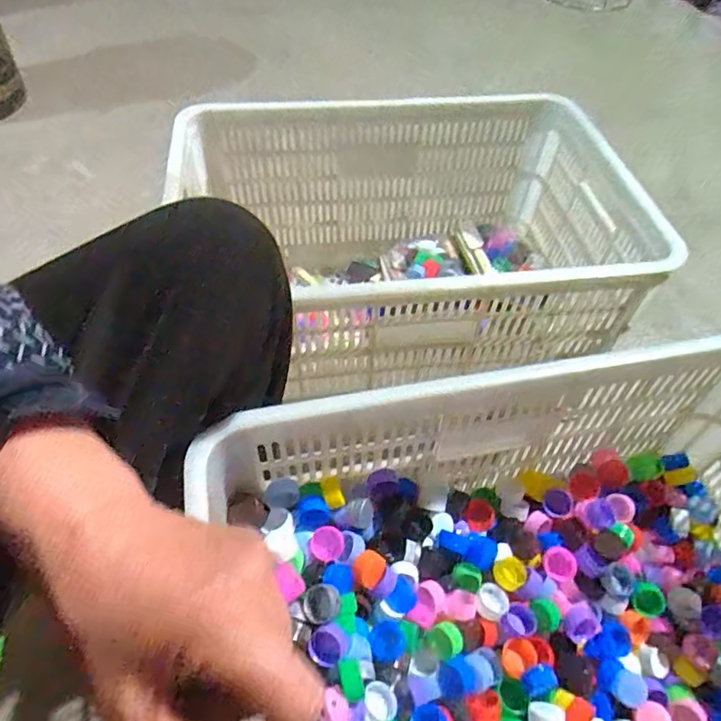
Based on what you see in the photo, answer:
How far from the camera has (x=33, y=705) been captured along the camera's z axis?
0.575 meters

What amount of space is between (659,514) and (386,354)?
38.3cm

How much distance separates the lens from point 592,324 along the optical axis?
682mm

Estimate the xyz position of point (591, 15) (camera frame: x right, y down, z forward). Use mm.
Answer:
(783, -1169, 1823)

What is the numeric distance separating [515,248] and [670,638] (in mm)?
588

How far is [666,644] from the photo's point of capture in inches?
22.47

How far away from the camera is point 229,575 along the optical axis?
214 millimetres

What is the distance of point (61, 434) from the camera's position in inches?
9.67

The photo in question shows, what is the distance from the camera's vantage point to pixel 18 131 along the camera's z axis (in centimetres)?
123.3

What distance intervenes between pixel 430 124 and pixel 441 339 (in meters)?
0.385

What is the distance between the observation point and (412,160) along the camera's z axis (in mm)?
901

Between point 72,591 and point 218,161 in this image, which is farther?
point 218,161

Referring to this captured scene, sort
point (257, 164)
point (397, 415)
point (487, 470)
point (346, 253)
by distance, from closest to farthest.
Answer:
point (397, 415) < point (487, 470) < point (257, 164) < point (346, 253)

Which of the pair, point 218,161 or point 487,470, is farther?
point 218,161

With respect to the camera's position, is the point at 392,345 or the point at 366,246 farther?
the point at 366,246

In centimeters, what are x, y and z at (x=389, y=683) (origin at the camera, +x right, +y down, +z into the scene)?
(2.7, 29.2, 48.7)

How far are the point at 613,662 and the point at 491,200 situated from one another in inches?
28.06

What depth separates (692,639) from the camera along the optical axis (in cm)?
56.8

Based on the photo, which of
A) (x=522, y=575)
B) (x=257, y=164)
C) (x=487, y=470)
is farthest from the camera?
(x=257, y=164)

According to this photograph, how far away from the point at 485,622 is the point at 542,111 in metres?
0.724

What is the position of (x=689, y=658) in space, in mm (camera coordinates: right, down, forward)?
(345, 313, 564)

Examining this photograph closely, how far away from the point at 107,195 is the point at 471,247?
814 millimetres

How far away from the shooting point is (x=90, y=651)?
0.199 m
